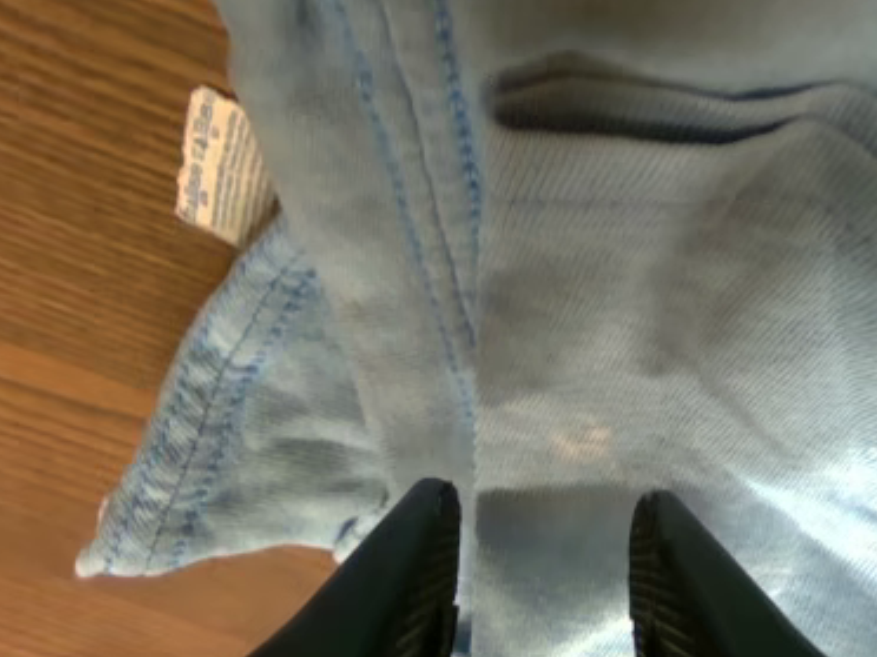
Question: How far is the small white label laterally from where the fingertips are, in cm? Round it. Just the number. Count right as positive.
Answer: -5

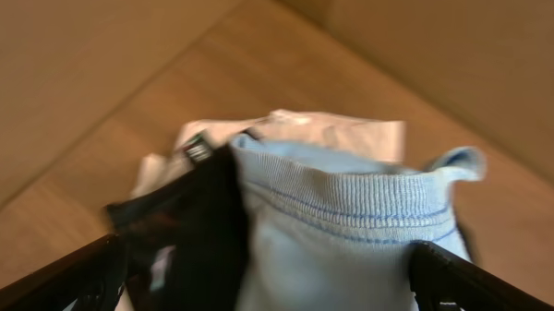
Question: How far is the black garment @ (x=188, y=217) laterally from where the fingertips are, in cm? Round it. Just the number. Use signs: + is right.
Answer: -6

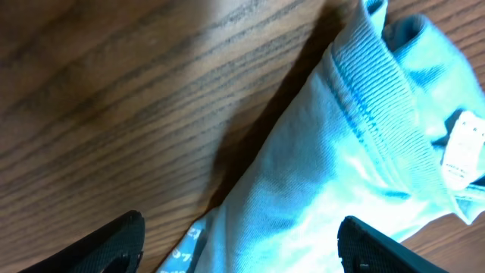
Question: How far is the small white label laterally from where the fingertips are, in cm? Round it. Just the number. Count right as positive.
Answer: 11

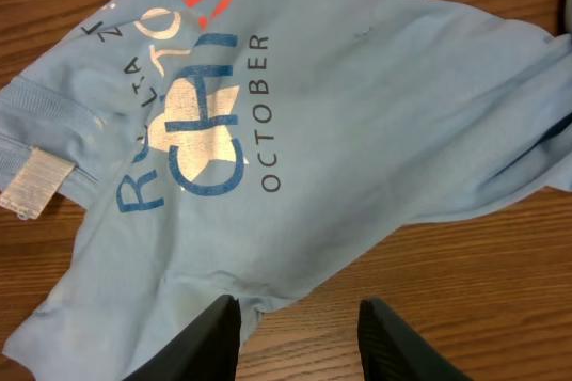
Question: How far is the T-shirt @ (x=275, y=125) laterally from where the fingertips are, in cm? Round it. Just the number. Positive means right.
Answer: -2

